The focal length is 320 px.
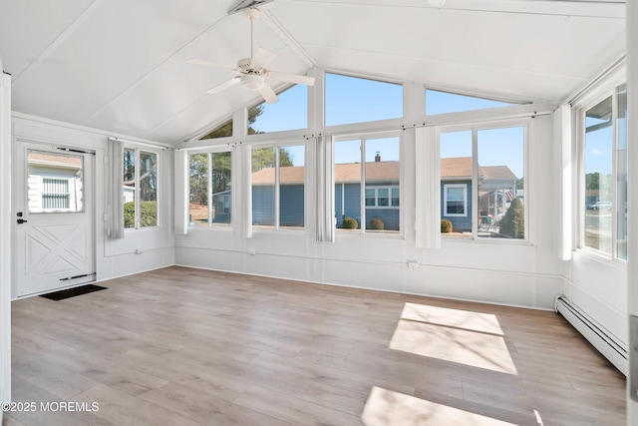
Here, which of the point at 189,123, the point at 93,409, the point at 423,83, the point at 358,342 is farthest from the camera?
the point at 189,123

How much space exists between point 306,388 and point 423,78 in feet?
13.2

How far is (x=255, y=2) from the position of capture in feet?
10.8

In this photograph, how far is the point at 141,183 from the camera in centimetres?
598

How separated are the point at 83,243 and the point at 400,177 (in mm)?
5097

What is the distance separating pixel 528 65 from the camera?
10.3 ft

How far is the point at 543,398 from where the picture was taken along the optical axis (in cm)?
218

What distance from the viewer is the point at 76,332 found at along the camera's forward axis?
3.21 meters

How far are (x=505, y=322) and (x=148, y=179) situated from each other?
6.23 metres

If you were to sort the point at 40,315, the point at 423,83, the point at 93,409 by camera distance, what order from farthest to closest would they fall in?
the point at 423,83 > the point at 40,315 > the point at 93,409

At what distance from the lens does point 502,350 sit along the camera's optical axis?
286cm

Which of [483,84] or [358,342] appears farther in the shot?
[483,84]

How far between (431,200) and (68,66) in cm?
472

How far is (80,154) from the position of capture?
5047mm

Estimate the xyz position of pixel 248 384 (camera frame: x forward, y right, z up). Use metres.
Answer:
(2.32, -0.51, -1.25)

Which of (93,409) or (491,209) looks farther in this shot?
(491,209)

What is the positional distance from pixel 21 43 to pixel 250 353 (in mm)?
3795

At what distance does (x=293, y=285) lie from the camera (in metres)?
5.04

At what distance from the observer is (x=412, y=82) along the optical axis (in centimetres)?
455

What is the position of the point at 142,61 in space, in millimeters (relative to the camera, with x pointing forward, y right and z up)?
(3893, -2165, 1854)

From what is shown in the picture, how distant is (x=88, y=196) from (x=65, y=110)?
4.47ft

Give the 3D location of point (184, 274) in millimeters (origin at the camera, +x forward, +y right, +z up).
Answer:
(5738, -2418, -1115)

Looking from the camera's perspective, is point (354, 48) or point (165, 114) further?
point (165, 114)
